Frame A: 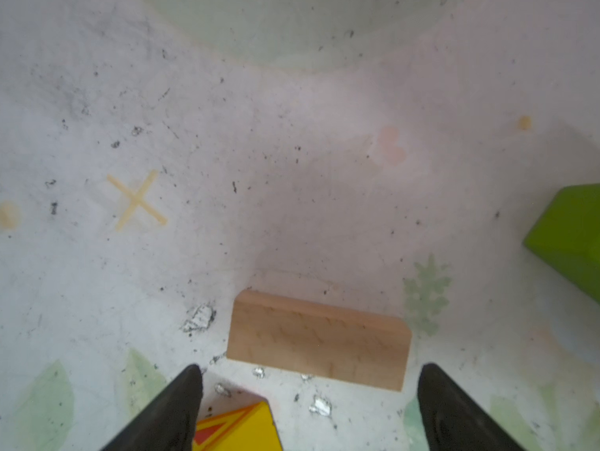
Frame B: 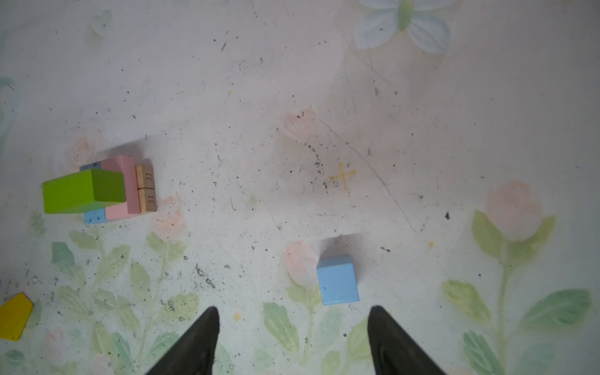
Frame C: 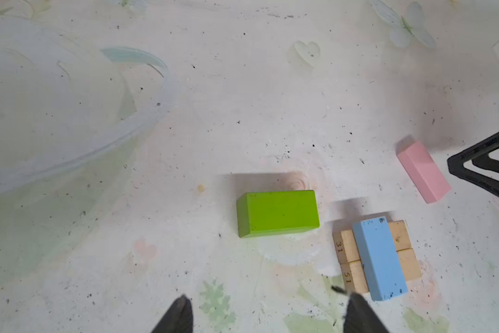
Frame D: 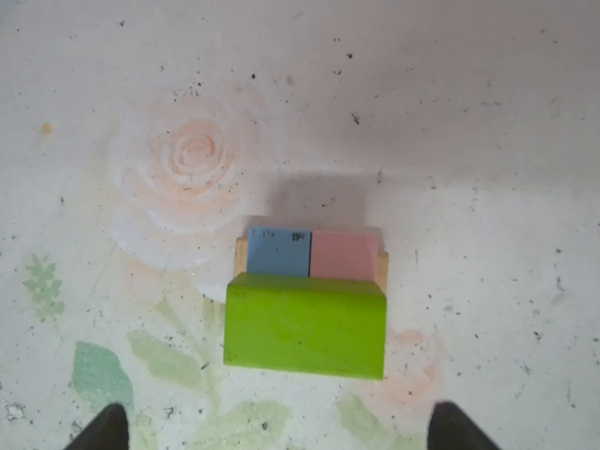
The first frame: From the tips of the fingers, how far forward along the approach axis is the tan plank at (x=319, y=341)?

1.7 cm

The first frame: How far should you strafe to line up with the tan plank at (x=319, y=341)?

0.5 cm to the right

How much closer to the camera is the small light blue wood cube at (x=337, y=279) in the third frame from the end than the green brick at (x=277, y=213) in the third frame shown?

7.1 cm

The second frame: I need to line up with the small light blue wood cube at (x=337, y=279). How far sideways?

3.8 cm to the right

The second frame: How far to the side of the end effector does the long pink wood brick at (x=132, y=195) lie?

16.9 cm to the left

